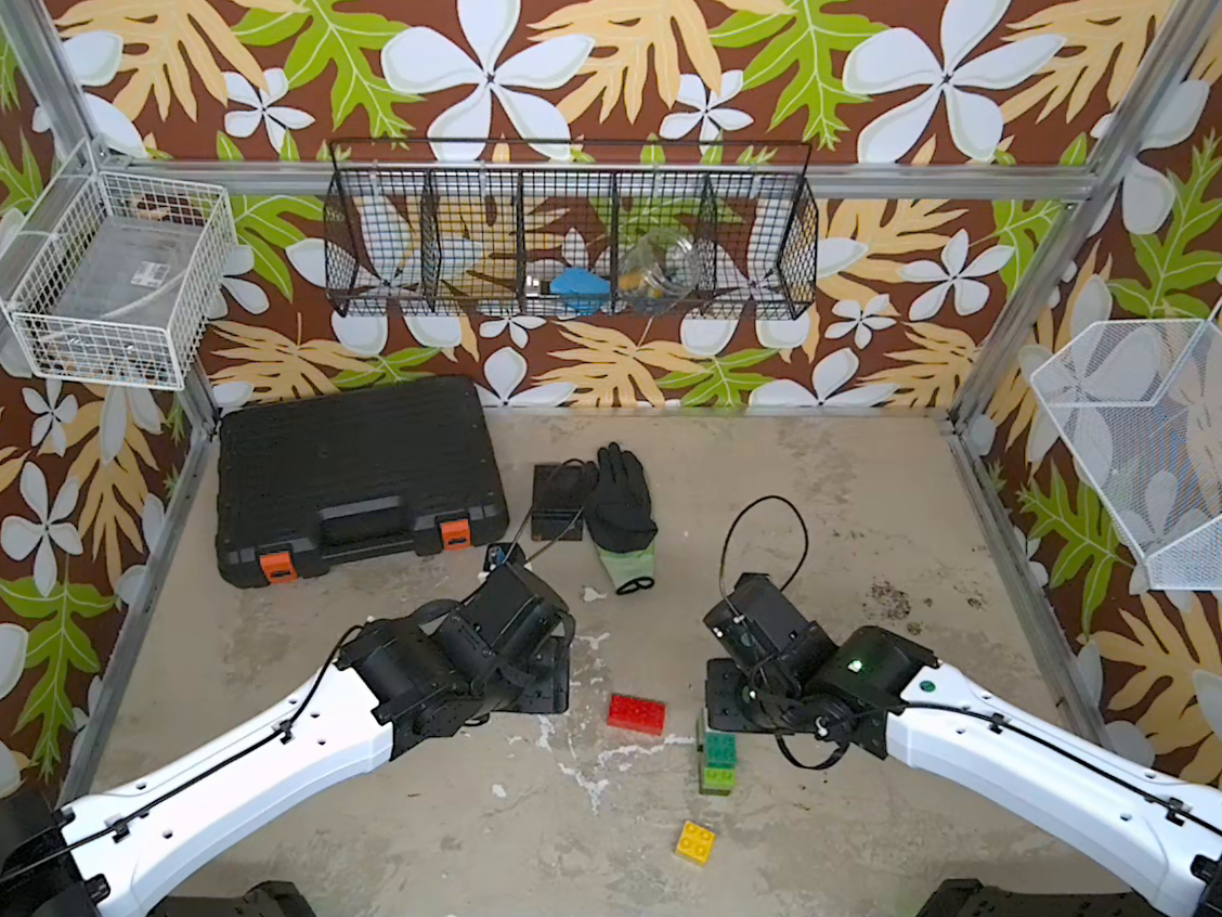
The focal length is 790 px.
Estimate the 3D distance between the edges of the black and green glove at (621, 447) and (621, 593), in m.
0.234
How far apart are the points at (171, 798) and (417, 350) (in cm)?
83.6
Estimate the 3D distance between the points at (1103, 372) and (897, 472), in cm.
27.9
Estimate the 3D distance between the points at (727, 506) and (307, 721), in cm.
75.0
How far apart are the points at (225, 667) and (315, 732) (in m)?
0.545
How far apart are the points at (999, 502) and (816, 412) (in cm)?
29.6
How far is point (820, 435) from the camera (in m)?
1.205
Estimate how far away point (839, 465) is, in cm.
116.7
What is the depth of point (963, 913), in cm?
65.1
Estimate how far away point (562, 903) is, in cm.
80.5
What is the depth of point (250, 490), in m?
1.032
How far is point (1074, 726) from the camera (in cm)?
94.1
